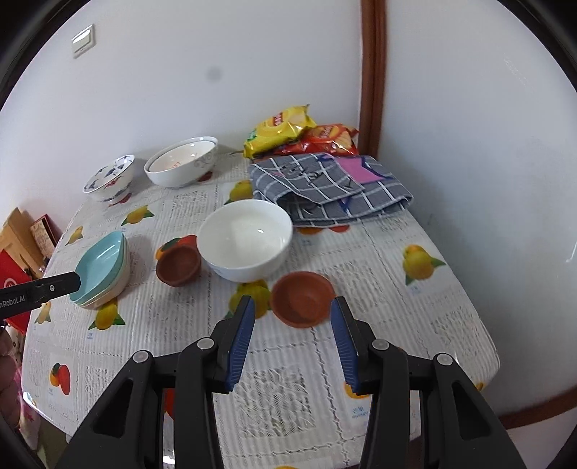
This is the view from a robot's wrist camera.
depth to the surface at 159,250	13 inches
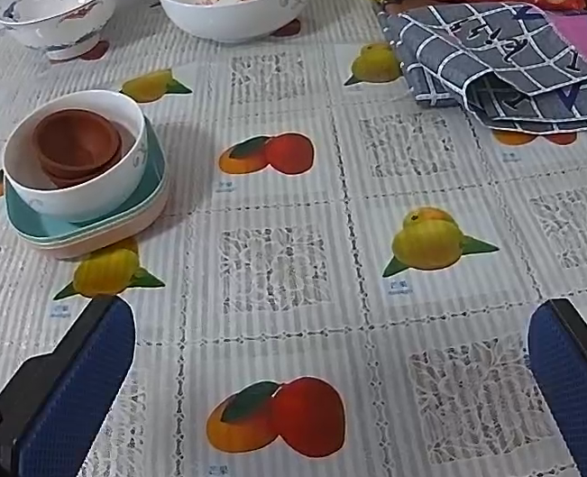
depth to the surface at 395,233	16 inches
